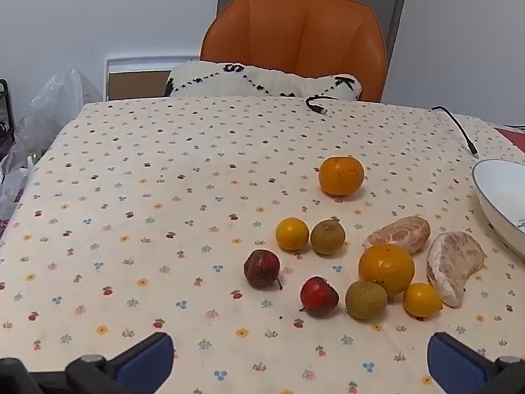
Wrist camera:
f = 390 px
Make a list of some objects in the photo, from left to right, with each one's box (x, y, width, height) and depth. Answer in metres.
white plastic bag: [15, 66, 84, 91], 1.240 m
orange fruit: [275, 218, 35, 33], 0.289 m
red cherry: [300, 276, 39, 40], 0.243 m
orange fruit: [318, 156, 46, 40], 0.350 m
orange fruit: [358, 244, 57, 52], 0.259 m
orange fruit: [403, 283, 40, 36], 0.256 m

